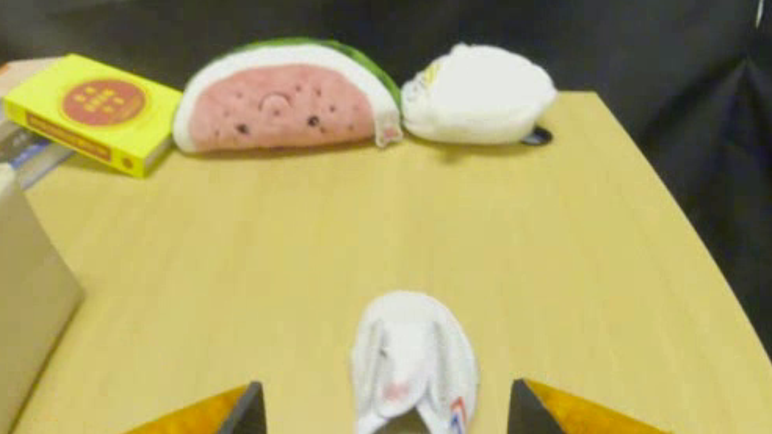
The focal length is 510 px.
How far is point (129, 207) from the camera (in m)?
0.545
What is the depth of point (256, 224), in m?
0.517
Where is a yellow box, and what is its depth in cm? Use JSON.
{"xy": [88, 105], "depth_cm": 61.6}
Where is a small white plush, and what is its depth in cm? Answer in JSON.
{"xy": [478, 97], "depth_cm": 58.2}
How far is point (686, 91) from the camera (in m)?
0.891
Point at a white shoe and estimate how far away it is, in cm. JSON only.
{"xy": [415, 372], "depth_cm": 27.7}
